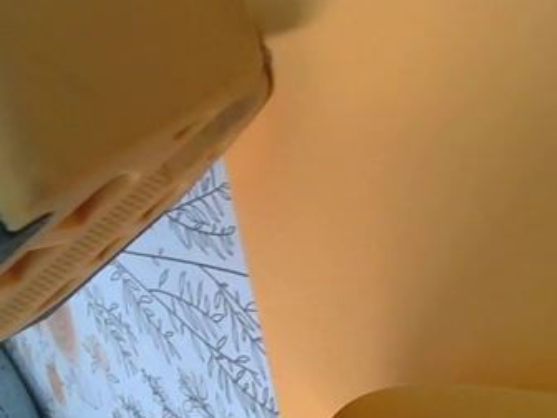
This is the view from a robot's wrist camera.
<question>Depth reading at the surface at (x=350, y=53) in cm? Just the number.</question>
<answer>8.4</answer>
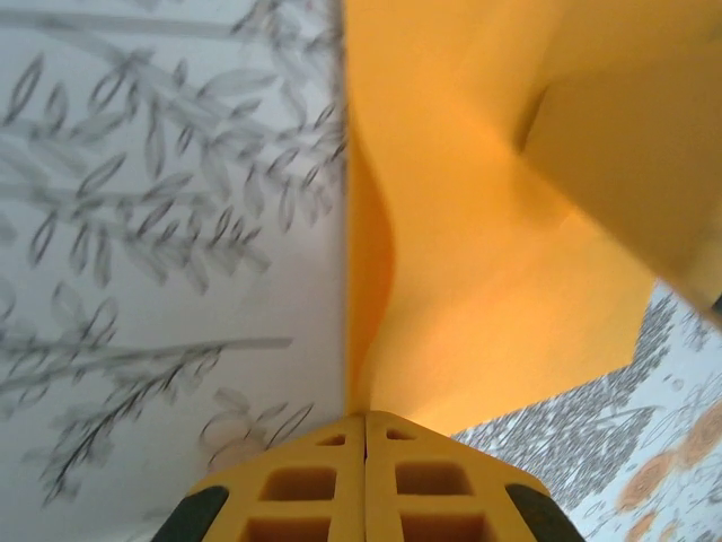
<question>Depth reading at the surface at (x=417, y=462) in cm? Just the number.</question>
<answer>7.1</answer>
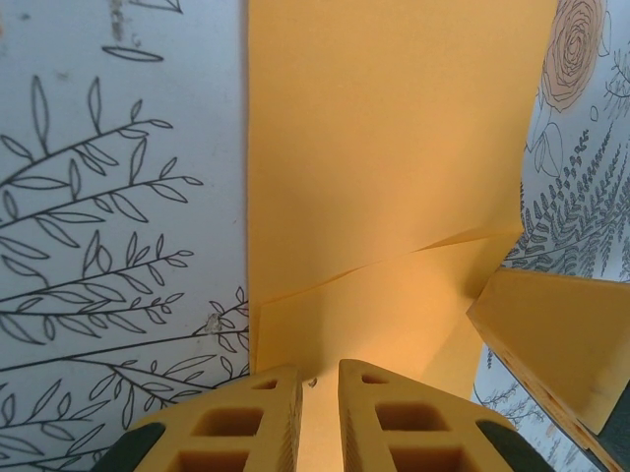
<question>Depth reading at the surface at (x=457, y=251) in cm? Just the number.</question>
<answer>11.6</answer>
